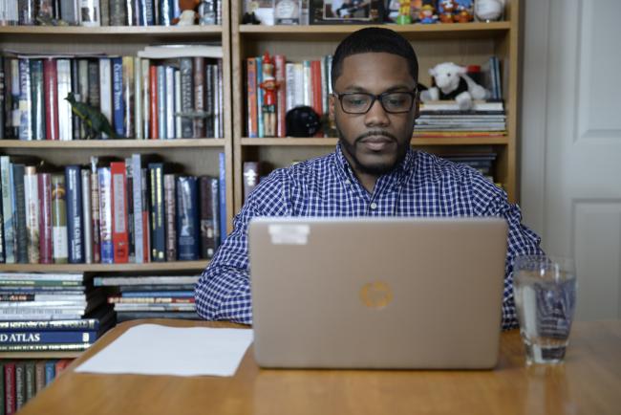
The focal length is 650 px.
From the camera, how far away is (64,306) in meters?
2.18

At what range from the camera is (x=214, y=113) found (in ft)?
7.30

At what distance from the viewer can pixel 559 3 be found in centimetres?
238

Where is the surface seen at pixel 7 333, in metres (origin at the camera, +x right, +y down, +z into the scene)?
(-1.00, 0.41, 2.16)

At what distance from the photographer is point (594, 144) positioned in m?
2.40

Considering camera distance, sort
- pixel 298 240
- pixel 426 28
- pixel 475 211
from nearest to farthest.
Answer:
pixel 298 240 → pixel 475 211 → pixel 426 28

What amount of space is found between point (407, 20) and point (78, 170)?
1.20 meters

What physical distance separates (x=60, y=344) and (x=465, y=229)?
174 cm

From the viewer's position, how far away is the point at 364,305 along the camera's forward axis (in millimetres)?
844

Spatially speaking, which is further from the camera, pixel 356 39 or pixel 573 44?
pixel 573 44

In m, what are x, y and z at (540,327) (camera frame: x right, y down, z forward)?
(0.32, 0.17, 0.91)

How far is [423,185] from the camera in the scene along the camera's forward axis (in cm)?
172

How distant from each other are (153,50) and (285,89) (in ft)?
1.52

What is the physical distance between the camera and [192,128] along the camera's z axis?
2.21 metres

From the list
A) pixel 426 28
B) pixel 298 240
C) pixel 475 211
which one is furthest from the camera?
pixel 426 28

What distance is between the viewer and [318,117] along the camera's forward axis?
2.20m

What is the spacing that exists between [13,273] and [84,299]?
0.25 m

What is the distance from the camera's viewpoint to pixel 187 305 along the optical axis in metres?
2.22

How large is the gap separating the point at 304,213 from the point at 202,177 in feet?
2.16

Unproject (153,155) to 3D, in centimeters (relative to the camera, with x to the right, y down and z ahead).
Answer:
(-57, -19, 237)

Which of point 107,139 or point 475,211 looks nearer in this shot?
point 475,211

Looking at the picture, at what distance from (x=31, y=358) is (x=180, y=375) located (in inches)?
62.7

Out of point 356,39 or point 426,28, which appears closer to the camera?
point 356,39
